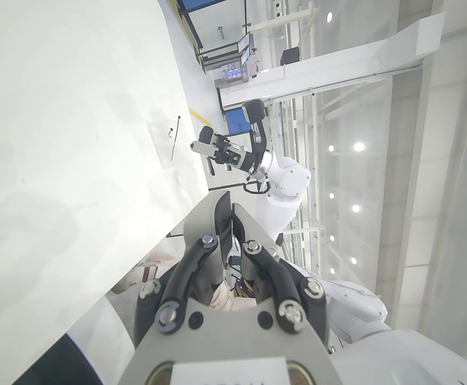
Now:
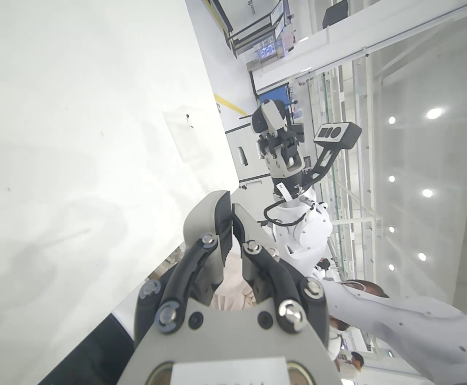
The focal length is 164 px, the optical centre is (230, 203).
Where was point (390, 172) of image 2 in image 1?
[330, 190]
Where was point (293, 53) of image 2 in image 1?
[256, 80]
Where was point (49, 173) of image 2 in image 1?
[56, 168]
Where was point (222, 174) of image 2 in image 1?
[195, 181]
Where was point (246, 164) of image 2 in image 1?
[213, 174]
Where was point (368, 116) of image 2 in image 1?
[314, 143]
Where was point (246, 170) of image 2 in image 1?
[213, 180]
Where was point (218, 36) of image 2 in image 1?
[188, 49]
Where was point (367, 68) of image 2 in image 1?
[313, 104]
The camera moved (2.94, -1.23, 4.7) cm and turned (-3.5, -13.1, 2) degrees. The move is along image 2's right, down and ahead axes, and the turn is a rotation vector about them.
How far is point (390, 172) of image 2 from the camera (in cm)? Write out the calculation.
In image 1: (330, 190)
Lens distortion: small
Without the rotation = (330, 190) rotated by (3.5, 13.1, -2) degrees = (391, 171)
Parallax in x = 391 - 390 = 1 px, too small to triangulate
Estimated depth: about 351.8 cm
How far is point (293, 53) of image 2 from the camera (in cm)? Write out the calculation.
In image 1: (256, 80)
Lens distortion: small
Without the rotation = (256, 80) rotated by (3.5, 13.1, -2) degrees = (294, 53)
Parallax in x = 294 - 293 = 1 px, too small to triangulate
Estimated depth: about 325.0 cm
